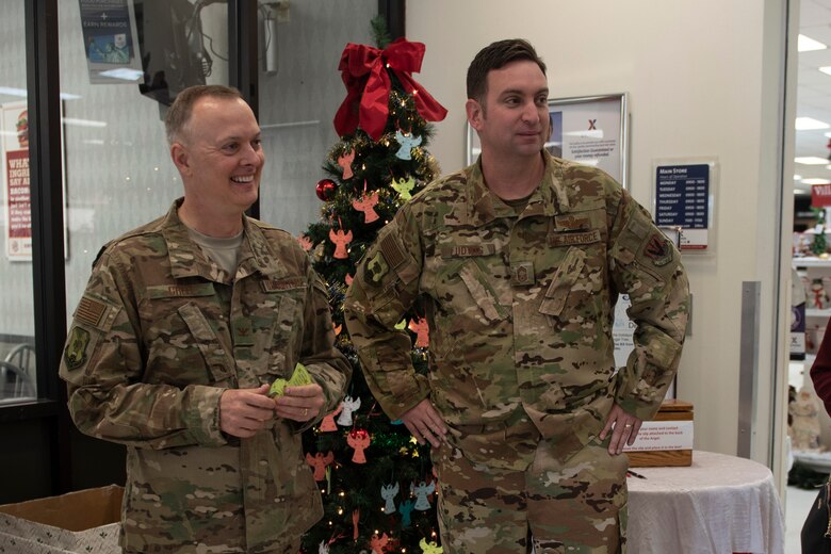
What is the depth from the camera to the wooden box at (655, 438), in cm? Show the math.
Edge pixels: (666, 400), (666, 467)
Physical size parallel to the image plane ≈ 22.8 cm
Size in pixels = 467 − 400 = 67 px
Focal length ≈ 760 px
Distance = focal length × physical size / size in pixels = 760 × 22.8 / 67 = 258.6 cm
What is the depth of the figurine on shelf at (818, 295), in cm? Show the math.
Edge pixels: (819, 278), (819, 309)
Physical size parallel to the image plane ≈ 21.7 cm
Size in pixels = 309 − 278 = 31 px
Distance = focal length × physical size / size in pixels = 760 × 21.7 / 31 = 532.0 cm
